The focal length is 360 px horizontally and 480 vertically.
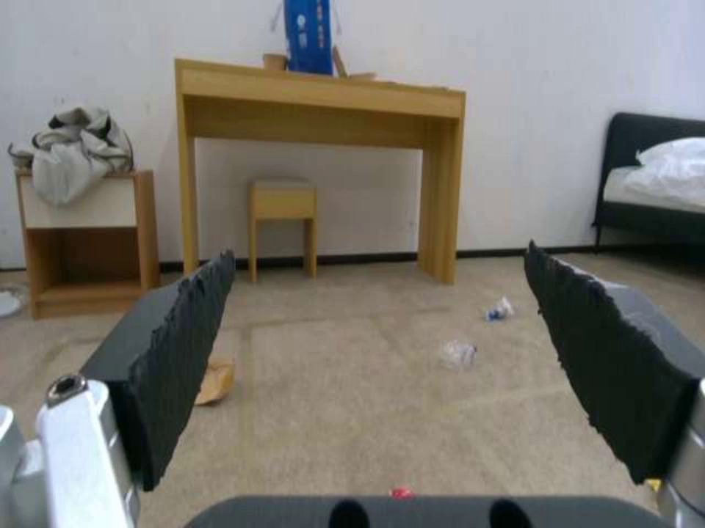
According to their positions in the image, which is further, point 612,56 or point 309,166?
point 612,56

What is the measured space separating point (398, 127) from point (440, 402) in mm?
1449

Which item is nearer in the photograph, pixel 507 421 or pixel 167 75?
pixel 507 421

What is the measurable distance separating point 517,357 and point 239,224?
1537 millimetres

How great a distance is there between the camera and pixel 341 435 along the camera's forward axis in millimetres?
896

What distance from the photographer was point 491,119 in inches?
97.13

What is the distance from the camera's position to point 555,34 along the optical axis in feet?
8.300

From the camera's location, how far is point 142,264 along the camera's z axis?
1.481 metres

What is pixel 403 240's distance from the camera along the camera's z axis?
2.390 metres

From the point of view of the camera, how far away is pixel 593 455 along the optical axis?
871mm

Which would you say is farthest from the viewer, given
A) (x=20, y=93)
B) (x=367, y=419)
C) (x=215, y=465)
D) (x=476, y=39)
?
(x=476, y=39)

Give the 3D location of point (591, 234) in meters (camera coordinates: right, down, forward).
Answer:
(1.917, -0.172, 2.865)

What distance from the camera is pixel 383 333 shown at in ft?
4.690

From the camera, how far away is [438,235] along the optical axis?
81.85 inches

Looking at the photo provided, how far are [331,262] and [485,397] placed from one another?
1329mm

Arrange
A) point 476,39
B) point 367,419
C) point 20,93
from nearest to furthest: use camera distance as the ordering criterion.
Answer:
1. point 367,419
2. point 20,93
3. point 476,39

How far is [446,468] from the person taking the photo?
813 mm

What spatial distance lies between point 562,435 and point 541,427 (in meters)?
0.049

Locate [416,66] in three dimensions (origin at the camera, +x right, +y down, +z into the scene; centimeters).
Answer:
(39.4, -93.7, 226.3)

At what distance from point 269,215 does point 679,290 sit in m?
2.369

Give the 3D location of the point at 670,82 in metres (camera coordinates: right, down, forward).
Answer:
(2.574, -1.099, 2.898)

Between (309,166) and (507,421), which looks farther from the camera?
(309,166)

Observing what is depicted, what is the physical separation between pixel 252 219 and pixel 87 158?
27.79 inches
